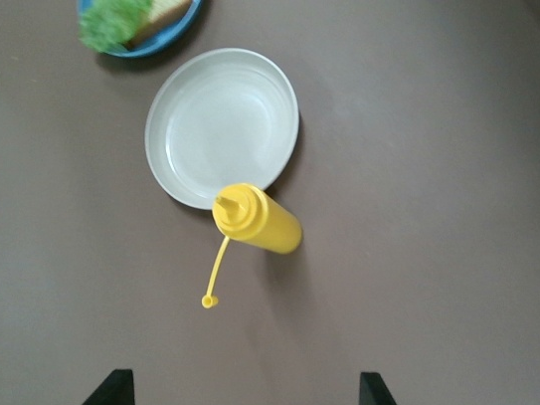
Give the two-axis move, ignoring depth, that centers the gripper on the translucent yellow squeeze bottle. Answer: Left 0.9 cm, then up 6.2 cm.
